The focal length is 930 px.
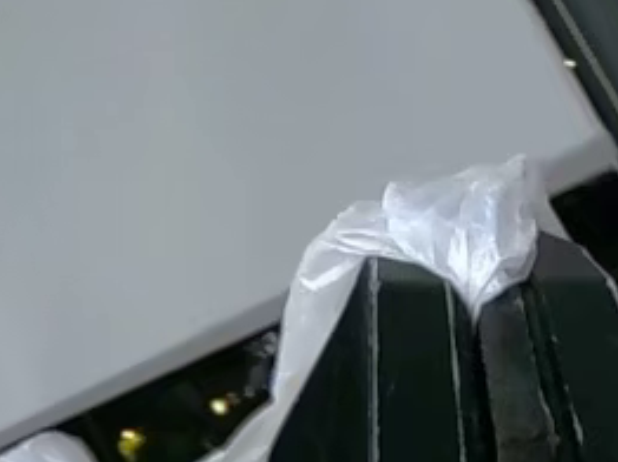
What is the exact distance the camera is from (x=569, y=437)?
0.213 feet

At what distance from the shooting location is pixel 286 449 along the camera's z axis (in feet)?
0.228

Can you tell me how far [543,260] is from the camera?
8.3cm

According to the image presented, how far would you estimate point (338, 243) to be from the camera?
0.101 meters

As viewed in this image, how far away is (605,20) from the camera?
701 millimetres

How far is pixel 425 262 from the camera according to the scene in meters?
0.088

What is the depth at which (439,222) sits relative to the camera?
0.091 meters

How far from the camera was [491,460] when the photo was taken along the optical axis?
69 millimetres
